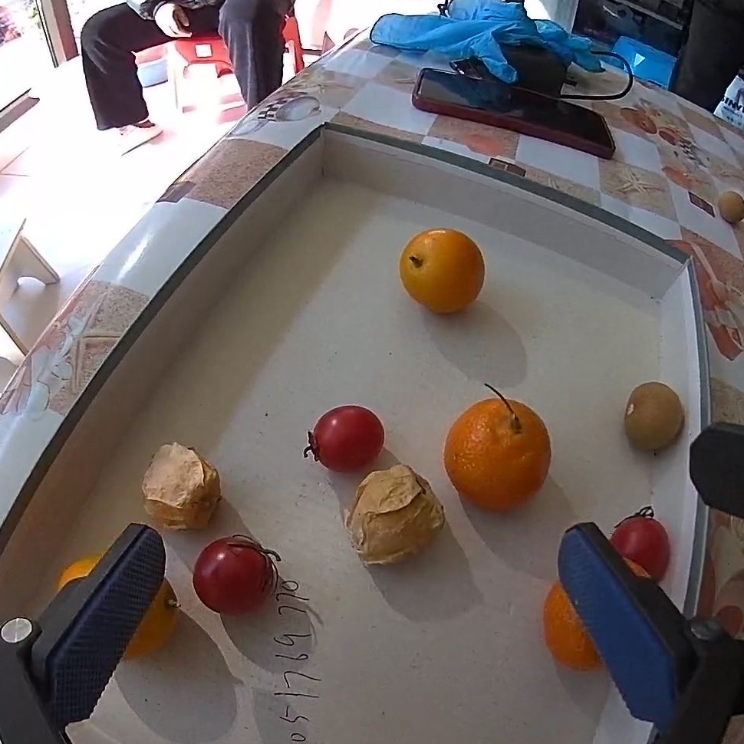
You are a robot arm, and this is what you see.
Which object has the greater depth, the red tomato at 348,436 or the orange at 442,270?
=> Probably the orange.
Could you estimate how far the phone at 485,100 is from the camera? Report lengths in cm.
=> Roughly 30.6 cm from the viewpoint.
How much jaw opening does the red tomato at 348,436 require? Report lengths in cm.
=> Looks like 2.2 cm.
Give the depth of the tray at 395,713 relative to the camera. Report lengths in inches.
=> About 4.8 in.
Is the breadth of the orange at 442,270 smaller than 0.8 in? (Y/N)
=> N
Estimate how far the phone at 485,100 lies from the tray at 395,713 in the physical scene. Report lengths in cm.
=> It's about 38.4 cm.
